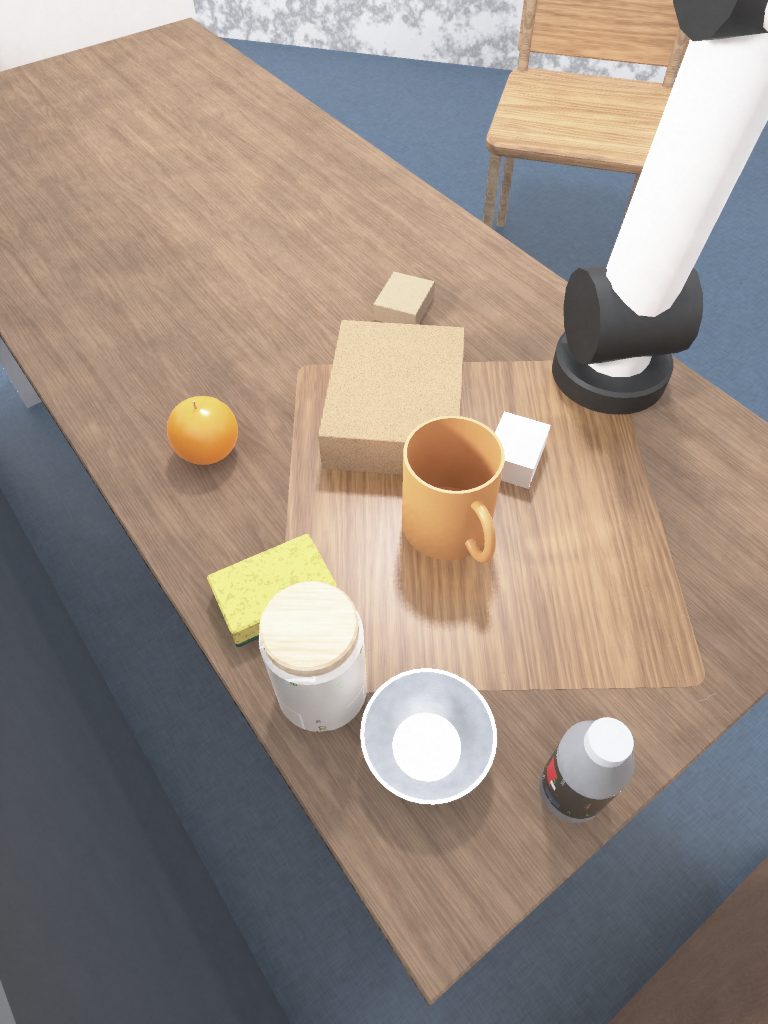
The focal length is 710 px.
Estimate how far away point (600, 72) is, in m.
2.839
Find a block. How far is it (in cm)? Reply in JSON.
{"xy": [521, 447], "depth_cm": 75.1}
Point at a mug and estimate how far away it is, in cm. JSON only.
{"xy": [451, 467], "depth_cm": 73.1}
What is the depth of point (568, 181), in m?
2.439
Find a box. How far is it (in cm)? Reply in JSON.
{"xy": [387, 391], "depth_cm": 77.0}
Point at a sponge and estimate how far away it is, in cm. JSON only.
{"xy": [262, 582], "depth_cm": 66.1}
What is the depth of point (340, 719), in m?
0.594
